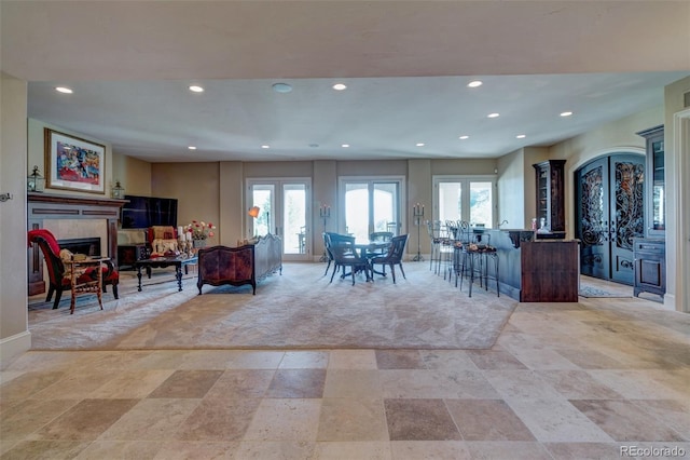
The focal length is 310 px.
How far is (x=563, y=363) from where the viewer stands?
2.53 meters

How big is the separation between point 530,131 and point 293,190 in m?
5.91

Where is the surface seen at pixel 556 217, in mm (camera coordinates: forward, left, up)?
(6785, -4637, 271)

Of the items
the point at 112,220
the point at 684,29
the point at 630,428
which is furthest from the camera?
the point at 112,220

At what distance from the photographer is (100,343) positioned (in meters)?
3.01

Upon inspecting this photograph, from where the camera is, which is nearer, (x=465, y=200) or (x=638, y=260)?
(x=638, y=260)

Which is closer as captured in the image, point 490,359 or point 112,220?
point 490,359

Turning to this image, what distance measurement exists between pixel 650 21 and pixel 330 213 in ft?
23.7

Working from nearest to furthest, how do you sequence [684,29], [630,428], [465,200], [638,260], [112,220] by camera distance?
[630,428], [684,29], [638,260], [112,220], [465,200]

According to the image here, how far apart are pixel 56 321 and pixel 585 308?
21.7 feet

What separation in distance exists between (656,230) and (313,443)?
17.5 feet

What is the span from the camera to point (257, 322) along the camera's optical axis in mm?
3570

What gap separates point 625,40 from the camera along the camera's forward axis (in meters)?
2.23

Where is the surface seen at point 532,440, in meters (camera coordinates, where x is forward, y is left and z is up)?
(1.65, -1.00, -1.12)

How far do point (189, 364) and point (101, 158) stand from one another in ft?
20.2

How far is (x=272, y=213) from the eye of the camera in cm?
891

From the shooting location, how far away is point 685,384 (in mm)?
2180

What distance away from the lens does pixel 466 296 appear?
4.73 m

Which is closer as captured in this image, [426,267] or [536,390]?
[536,390]

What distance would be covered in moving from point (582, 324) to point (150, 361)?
14.4 ft

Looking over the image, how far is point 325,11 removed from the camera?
75.0 inches

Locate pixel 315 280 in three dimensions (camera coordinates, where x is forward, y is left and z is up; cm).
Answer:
(609, 58, -99)

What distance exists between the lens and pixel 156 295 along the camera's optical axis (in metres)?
4.93
